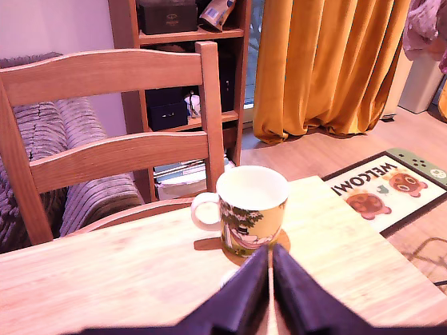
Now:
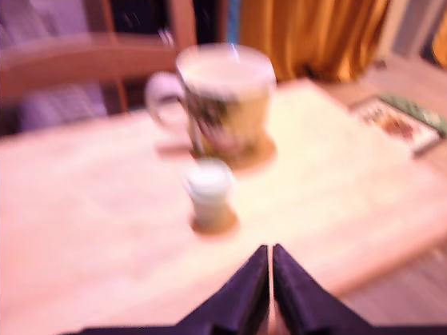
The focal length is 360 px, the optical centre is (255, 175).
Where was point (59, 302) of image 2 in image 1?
out of view
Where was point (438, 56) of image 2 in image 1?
[444, 112]
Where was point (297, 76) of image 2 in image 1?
[308, 129]
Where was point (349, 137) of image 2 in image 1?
[351, 231]
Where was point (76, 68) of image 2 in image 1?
[124, 158]
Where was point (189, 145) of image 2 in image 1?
[220, 238]
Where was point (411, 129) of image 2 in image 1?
[418, 184]
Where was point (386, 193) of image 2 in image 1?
[380, 289]
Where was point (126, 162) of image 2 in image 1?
[170, 254]
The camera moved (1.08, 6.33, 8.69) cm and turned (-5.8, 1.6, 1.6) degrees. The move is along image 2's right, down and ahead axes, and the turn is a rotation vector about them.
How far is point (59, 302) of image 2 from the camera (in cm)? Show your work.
Match in image 1: out of view, so can't triangulate
Depth by eye ≈ 22.1 cm
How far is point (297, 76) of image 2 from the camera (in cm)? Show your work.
Match in image 1: (308, 129)
Lens distortion: small
Corrected for the turn = (308, 129) rotated by (5.8, -1.6, -1.6) degrees = (297, 90)
Parallax in y = 90 - 76 = 14 px
Pixels from centre = 90 - 175 = -85 px
Depth = (focal length * move down - pixels from centre * move ahead) / parallax = (360 * 6.33 - (-85) * 8.69) / 14 = (2278.8 - (-738.65)) / 14 = 3017.45 / 14 = 215.5 cm
